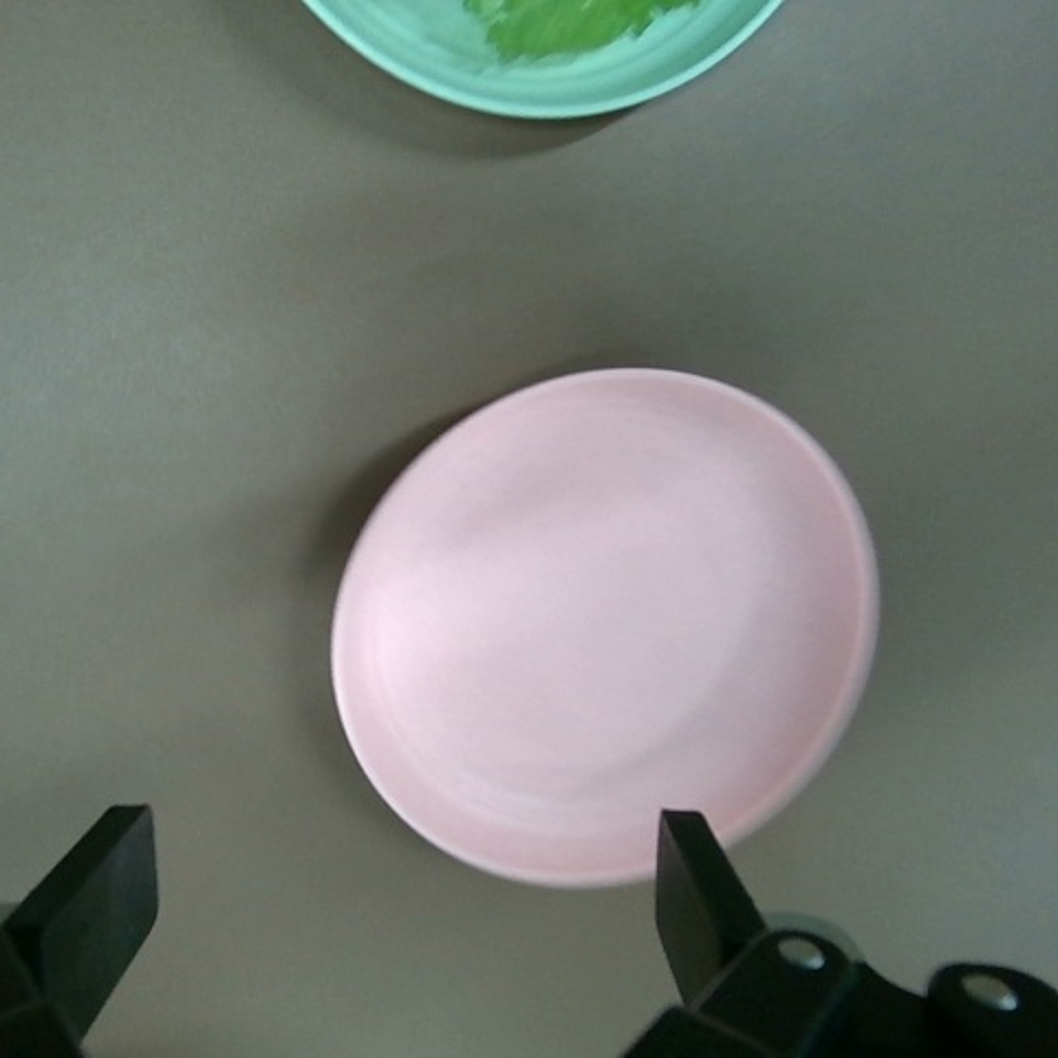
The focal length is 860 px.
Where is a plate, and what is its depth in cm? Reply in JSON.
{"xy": [605, 624], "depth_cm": 32.3}
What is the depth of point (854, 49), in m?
0.287
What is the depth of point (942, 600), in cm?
34.8
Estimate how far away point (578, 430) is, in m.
0.298
